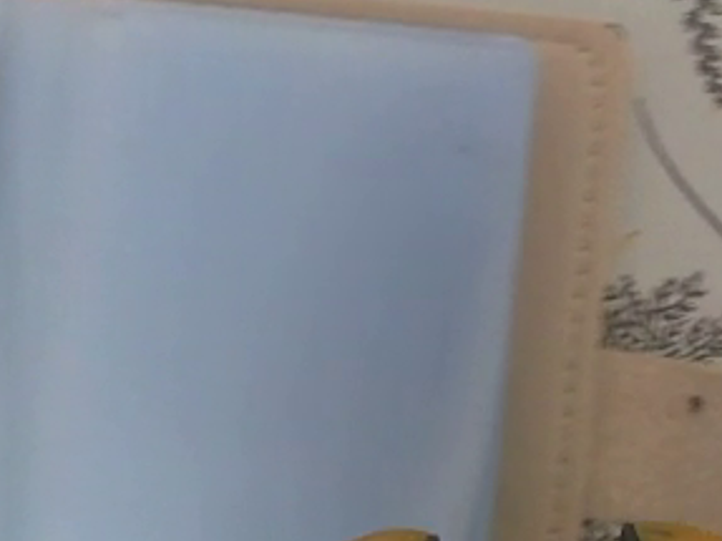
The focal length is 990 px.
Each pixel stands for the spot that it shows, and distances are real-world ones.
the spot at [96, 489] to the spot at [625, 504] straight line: 6.6 cm
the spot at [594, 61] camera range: 12.4 cm
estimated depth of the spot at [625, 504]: 12.7 cm
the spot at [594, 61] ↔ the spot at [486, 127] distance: 1.7 cm
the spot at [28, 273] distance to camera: 13.0 cm
